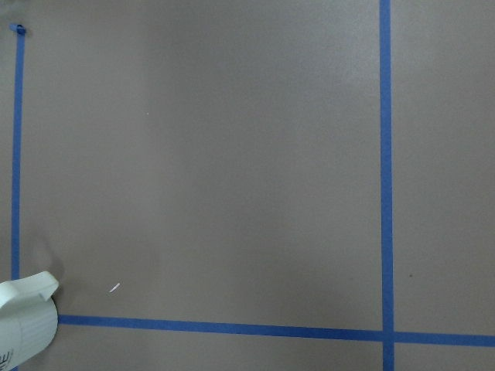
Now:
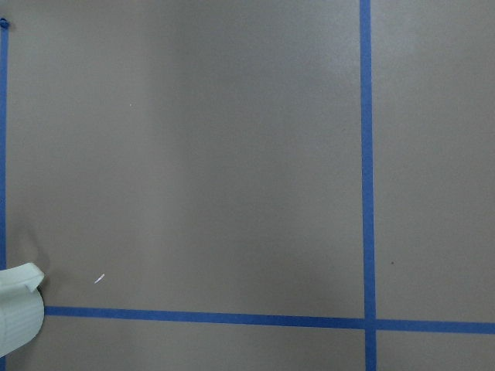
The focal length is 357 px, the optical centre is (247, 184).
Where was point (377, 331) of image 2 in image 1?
[395, 343]
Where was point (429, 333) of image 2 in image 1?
[447, 346]
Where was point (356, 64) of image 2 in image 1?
[376, 76]
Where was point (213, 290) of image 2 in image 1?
[229, 300]
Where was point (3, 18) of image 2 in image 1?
[20, 25]
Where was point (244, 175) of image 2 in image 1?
[261, 186]
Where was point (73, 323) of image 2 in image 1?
[87, 332]
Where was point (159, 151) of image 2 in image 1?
[176, 160]
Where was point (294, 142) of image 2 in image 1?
[312, 153]
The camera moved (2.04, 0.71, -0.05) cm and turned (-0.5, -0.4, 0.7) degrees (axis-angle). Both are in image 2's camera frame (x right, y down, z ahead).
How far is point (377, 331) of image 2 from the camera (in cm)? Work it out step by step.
Same point in image 1: (395, 343)
Lens distortion: small
With the camera's turn undone = (395, 343) rotated by (0.5, 0.4, -0.7) degrees = (399, 338)
Shift in x = 399 - 377 = 22 px
Pixels from centre = 399 - 247 = 152 px
Depth = (focal length * move right - pixels from centre * move ahead) / shift = (357 * 2.04 - 152 * (-0.05)) / 22 = (728.28 - (-7.6)) / 22 = 735.88 / 22 = 33.4 cm
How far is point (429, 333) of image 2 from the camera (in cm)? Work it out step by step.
Same point in image 1: (447, 346)
Lens distortion: small
With the camera's turn undone = (447, 346) rotated by (0.5, 0.4, -0.7) degrees = (451, 340)
Shift in x = 451 - 429 = 22 px
Pixels from centre = 451 - 247 = 204 px
Depth = (focal length * move right - pixels from centre * move ahead) / shift = (357 * 2.04 - 204 * (-0.05)) / 22 = (728.28 - (-10.2)) / 22 = 738.48 / 22 = 33.6 cm
